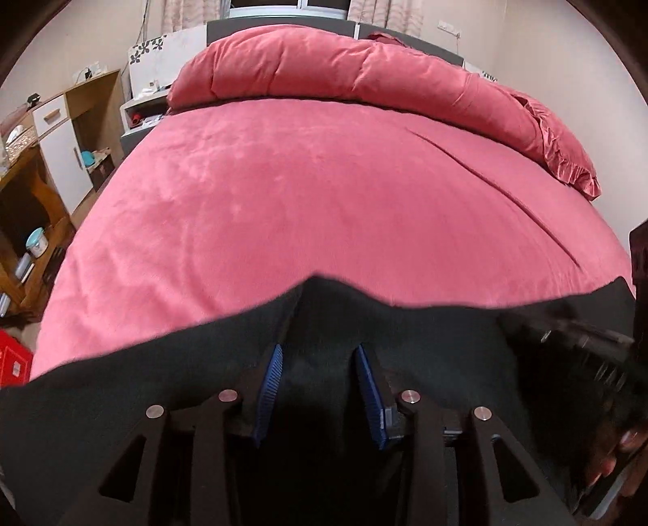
Which lies at the greater depth: the black pants at (162, 384) or pixel (362, 281)?
pixel (362, 281)

What's the depth of pixel (172, 258) in this frame? Measure in inches. A rough figure will do.
around 6 in

Is it the pink bed at (324, 202) or the rolled pink duvet at (365, 73) that's closer to the camera?
the pink bed

How far does the camera sit from pixel (316, 270)? Measure in inches. A rough figure will do.
around 6 in

